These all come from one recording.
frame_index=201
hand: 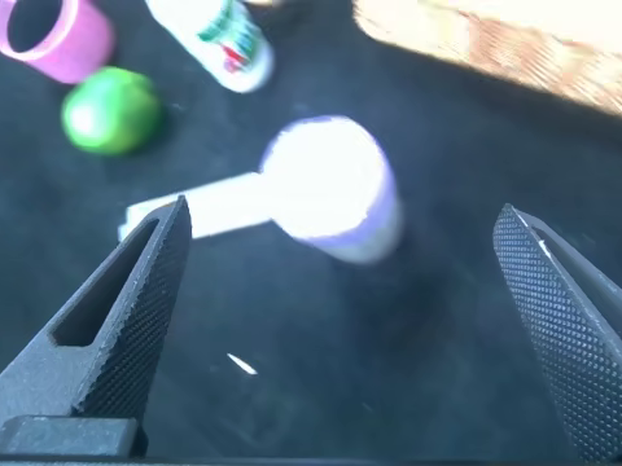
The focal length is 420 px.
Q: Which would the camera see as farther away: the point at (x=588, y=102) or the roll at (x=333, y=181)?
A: the point at (x=588, y=102)
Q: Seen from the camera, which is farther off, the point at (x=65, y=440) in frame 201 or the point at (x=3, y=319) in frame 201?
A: the point at (x=3, y=319) in frame 201
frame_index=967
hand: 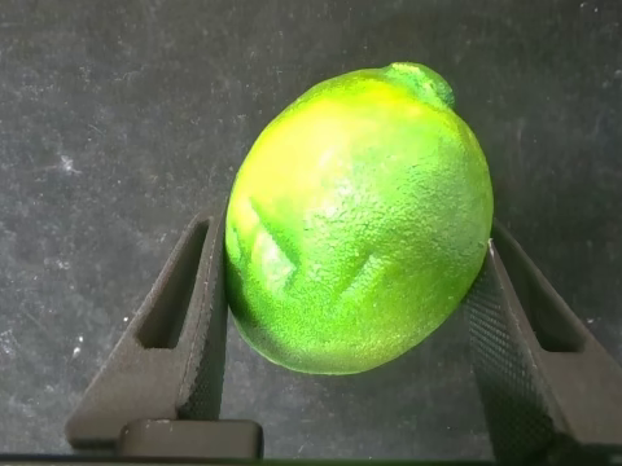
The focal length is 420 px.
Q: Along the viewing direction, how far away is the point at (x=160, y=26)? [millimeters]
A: 122 mm
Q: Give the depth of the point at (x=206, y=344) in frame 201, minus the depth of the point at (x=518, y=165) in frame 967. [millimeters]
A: 206 mm
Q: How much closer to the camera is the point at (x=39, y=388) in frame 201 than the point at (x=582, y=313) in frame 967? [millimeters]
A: 72 mm
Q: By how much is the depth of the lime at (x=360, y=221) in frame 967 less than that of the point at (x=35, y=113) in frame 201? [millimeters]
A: 350 mm
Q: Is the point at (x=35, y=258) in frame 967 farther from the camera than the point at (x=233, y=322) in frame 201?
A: no
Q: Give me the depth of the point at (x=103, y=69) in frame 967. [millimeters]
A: 127 mm
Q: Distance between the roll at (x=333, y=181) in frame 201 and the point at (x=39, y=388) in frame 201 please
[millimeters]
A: 155 mm
